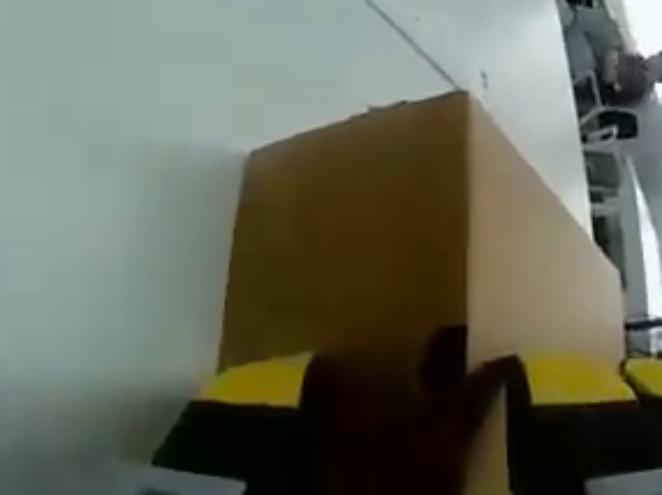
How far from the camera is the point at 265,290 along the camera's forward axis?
0.149 m

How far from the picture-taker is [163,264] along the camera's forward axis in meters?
0.160

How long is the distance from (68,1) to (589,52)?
3644 millimetres

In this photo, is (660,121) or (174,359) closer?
(174,359)

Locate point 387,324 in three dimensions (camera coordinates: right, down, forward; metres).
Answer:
(0.013, 0.019, 0.117)

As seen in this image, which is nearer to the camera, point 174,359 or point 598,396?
point 598,396

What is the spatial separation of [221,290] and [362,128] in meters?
0.080

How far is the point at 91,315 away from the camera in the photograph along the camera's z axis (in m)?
0.139

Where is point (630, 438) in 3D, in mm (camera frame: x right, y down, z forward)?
(52, 38, 74)

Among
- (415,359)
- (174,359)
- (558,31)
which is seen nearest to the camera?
(415,359)

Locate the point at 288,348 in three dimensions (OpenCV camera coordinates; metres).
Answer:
(-0.012, 0.028, 0.136)

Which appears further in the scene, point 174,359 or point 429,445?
point 174,359

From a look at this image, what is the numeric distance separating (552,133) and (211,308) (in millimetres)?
583

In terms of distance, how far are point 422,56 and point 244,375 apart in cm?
28.5

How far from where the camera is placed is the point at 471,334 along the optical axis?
10.6 centimetres

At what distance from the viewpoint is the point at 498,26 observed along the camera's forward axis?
0.487m

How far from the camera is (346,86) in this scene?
0.249 metres

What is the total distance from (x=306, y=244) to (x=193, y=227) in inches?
1.99

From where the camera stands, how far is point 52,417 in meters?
0.123

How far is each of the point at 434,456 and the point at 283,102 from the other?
162mm

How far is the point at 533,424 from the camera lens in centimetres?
8.5

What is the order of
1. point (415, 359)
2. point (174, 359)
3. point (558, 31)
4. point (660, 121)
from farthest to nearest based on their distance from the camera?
point (660, 121), point (558, 31), point (174, 359), point (415, 359)

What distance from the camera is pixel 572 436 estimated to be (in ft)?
0.259
